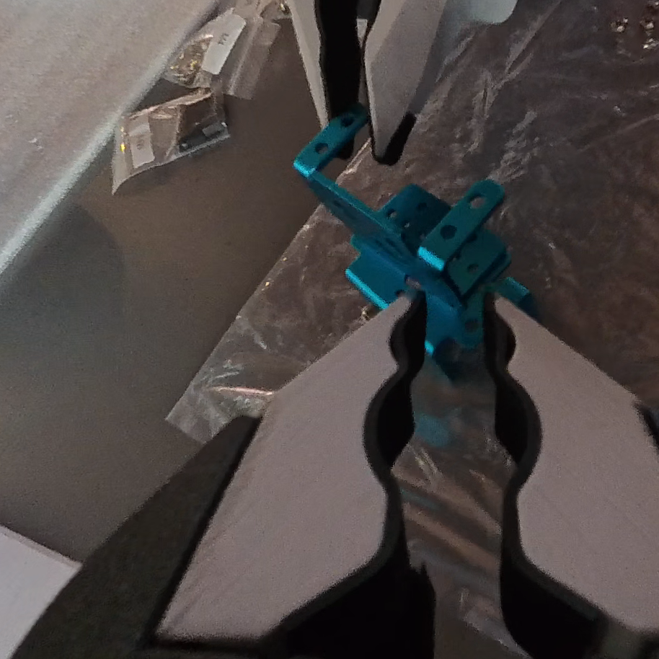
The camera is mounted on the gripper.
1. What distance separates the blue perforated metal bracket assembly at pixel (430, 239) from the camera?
13 cm.
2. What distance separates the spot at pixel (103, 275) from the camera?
27 cm.
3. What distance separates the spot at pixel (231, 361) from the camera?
22 cm.
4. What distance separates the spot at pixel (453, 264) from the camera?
15 cm.
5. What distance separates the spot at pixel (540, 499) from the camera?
7 cm.
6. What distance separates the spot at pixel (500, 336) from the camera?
12 cm.
